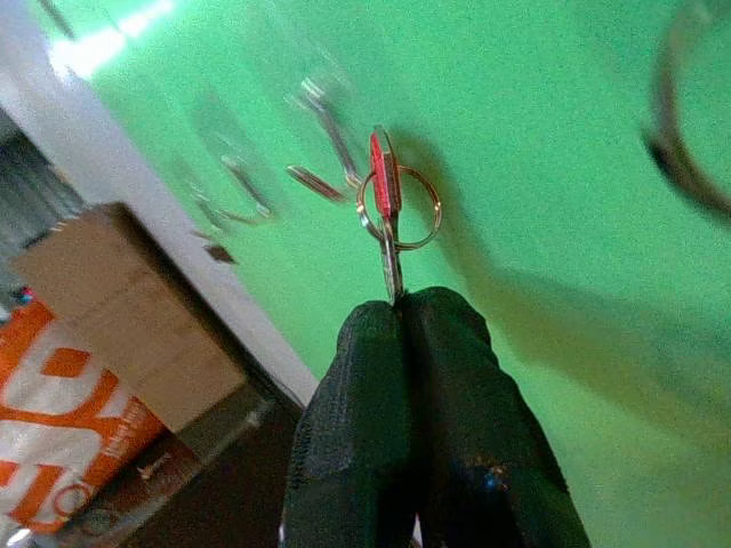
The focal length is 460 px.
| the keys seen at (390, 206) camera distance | 9.9 cm |
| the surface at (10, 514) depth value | 77.5 cm |
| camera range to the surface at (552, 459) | 6.3 cm |
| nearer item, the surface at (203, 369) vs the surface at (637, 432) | The surface at (637, 432) |
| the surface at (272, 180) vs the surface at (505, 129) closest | The surface at (505, 129) |
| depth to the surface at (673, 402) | 8.6 cm |
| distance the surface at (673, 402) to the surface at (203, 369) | 82.7 cm |
